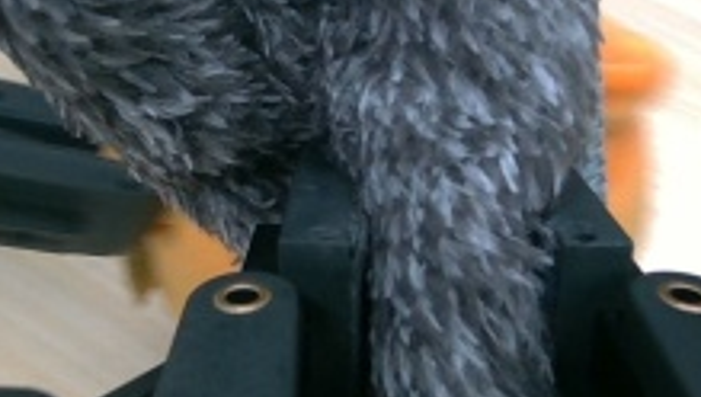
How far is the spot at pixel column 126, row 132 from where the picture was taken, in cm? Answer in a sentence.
I'd say 8.9 centimetres.

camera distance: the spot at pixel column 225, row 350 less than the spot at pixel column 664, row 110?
yes

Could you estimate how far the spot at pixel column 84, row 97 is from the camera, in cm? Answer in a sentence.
I'd say 8.6 centimetres.

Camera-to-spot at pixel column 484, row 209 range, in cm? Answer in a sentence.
I'd say 7.6 centimetres.

